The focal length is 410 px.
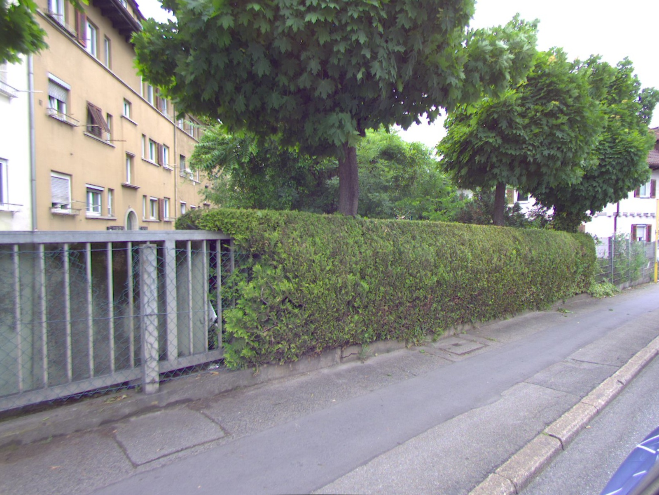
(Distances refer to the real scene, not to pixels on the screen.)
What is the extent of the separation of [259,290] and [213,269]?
472mm

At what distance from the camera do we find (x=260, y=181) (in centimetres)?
1299

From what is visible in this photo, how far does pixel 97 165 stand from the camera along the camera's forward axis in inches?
616

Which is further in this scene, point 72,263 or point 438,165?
point 438,165

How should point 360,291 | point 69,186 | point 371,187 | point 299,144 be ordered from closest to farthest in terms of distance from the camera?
point 360,291
point 299,144
point 371,187
point 69,186

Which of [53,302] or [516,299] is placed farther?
[516,299]

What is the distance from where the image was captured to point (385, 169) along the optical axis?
11.2m

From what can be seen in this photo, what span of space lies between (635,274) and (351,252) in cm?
1478

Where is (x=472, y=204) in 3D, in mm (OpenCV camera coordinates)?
(4582, -1331, 13151)

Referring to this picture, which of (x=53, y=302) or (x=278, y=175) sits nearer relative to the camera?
(x=53, y=302)

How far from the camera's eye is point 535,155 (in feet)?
22.6

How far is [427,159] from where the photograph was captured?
1246 cm

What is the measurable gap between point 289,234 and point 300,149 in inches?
52.2

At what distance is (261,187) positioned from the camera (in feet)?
42.4

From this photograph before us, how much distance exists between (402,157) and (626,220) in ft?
71.3

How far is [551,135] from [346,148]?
4244mm

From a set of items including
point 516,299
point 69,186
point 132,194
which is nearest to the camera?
point 516,299

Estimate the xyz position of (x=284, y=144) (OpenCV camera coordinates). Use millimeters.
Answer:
(-556, -1219, 4990)

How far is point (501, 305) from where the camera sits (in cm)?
709

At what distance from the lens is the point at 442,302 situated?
573 cm

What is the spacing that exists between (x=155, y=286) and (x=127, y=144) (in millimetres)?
17404

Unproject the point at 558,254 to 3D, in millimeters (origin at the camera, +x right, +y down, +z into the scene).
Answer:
(4724, 137, 8515)

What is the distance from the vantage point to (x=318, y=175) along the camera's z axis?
45.9 feet
